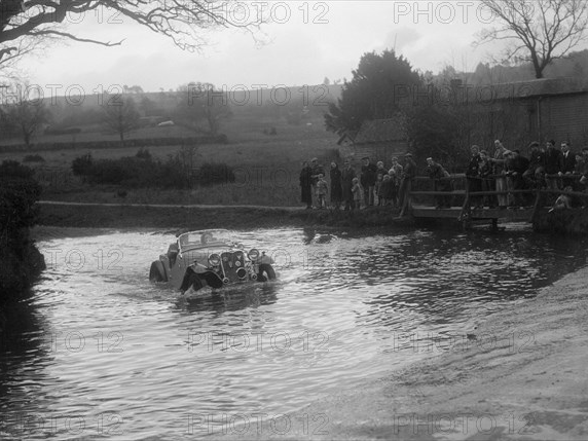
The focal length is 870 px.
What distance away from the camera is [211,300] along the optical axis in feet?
60.9

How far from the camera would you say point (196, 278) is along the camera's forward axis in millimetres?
19394

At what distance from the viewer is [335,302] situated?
17.6 metres

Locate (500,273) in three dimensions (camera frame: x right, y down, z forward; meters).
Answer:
(4.68, 1.21, 19.73)

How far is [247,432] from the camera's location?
950cm

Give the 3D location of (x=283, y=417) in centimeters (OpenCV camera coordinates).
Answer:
(-12, 227, 997)

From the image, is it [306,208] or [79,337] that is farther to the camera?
[306,208]

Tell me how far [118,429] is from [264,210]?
1084 inches

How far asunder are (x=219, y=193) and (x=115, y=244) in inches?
521

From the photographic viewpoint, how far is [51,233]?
39.7 meters

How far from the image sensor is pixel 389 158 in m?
43.6

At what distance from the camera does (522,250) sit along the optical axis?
23.5m

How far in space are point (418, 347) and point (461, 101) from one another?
2824 centimetres

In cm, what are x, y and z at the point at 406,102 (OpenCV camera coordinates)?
(542, -570, 4185)

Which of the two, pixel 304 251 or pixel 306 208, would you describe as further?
pixel 306 208

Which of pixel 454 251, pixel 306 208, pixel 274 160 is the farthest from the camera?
pixel 274 160

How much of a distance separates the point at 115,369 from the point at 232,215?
2541 cm

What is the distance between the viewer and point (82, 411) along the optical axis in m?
10.9

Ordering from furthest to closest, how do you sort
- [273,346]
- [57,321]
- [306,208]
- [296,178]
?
1. [296,178]
2. [306,208]
3. [57,321]
4. [273,346]

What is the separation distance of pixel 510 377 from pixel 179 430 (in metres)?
3.86

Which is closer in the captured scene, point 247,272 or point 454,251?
point 247,272

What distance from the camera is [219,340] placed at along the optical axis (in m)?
14.6

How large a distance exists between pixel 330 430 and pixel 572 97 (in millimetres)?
38124
